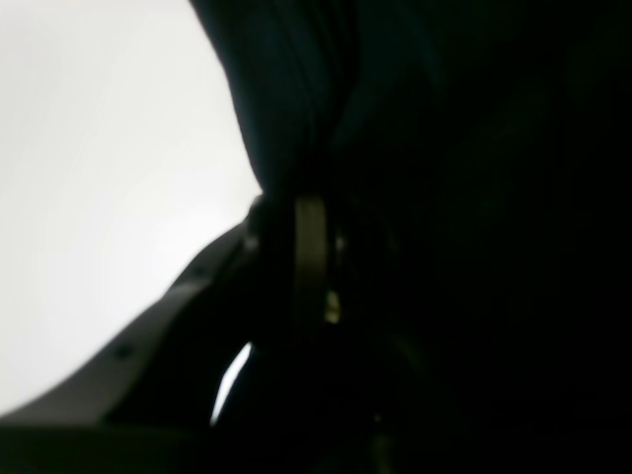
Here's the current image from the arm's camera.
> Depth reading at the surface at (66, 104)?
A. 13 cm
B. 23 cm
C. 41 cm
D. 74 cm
A
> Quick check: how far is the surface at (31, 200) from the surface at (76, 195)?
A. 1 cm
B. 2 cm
B
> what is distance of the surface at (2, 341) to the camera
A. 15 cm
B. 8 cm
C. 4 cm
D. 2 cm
A
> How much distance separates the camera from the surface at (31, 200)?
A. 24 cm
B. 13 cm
B
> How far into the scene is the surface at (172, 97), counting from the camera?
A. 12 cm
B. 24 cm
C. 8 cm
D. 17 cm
A
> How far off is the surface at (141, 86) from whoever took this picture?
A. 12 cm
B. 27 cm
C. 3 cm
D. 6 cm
A
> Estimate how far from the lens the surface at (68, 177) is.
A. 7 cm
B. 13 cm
B
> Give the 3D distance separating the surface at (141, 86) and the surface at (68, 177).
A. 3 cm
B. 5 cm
B
